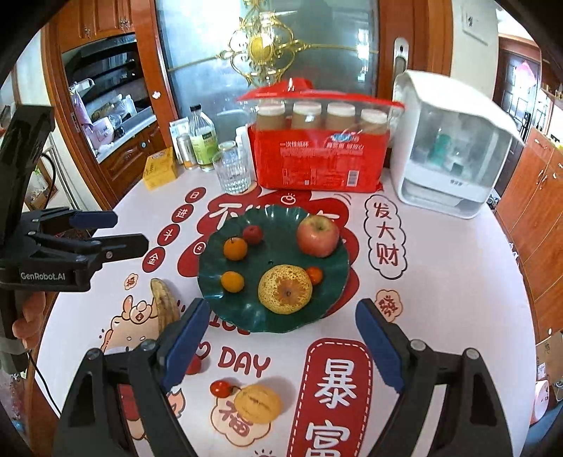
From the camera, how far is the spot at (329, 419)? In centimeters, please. 19.9 centimetres
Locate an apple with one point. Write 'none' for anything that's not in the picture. (317, 236)
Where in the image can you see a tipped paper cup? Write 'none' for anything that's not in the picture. none
